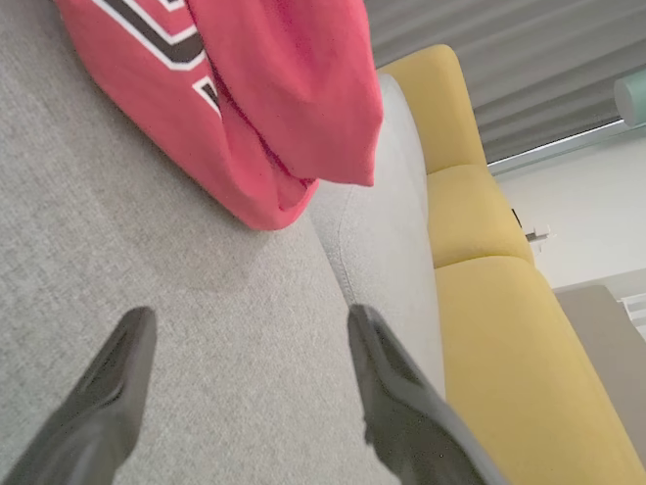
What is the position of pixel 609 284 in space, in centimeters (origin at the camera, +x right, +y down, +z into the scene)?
(107.2, 16.4, 195.8)

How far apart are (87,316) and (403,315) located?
66.7 centimetres

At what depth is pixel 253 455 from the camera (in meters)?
0.195

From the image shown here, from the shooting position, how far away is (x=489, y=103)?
3.611 metres

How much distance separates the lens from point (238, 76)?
0.182 m

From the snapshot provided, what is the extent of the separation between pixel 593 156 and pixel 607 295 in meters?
1.568

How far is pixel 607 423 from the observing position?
99.3 cm

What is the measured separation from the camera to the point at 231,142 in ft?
0.660

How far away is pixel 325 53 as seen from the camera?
0.181 meters

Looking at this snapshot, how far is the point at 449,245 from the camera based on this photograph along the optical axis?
1.898 m

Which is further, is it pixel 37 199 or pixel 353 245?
pixel 353 245

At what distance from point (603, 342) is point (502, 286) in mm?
406

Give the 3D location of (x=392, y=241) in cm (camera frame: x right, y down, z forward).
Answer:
(12.1, -0.1, 87.7)

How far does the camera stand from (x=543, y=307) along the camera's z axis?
142.0cm

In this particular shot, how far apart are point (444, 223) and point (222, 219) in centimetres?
193.7

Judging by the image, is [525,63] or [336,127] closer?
[336,127]

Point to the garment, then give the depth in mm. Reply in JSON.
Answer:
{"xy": [228, 56], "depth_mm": 178}
